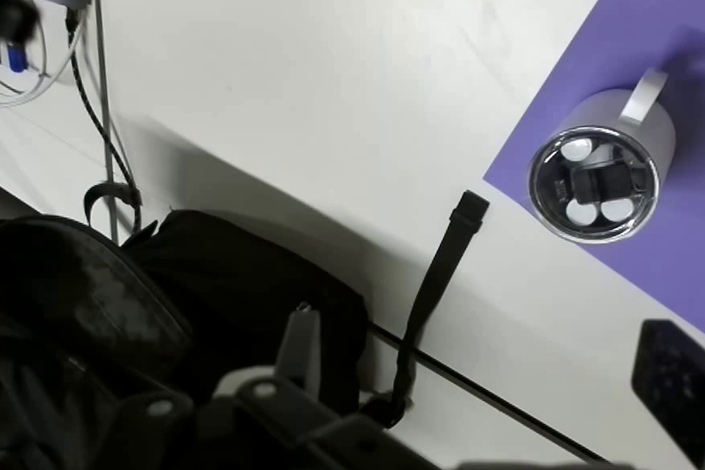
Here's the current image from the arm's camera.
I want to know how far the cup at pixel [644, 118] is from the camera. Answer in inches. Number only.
14.9
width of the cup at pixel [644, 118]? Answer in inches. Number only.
3.0
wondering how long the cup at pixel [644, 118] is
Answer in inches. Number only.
4.5
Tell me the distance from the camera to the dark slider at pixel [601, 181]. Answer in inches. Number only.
15.5
